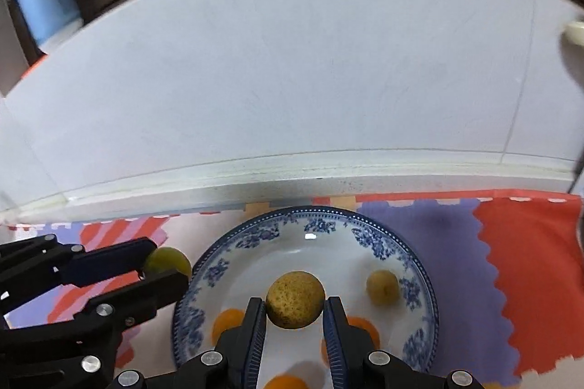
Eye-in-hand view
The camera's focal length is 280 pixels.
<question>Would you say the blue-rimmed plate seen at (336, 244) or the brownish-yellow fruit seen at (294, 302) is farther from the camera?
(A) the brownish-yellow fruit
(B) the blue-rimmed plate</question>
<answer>B</answer>
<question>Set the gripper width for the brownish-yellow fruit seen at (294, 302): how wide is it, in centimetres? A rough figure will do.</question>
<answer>3 centimeters.</answer>
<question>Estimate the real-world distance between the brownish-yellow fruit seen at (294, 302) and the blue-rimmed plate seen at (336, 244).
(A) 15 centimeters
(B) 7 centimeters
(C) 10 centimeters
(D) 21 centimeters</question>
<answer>A</answer>
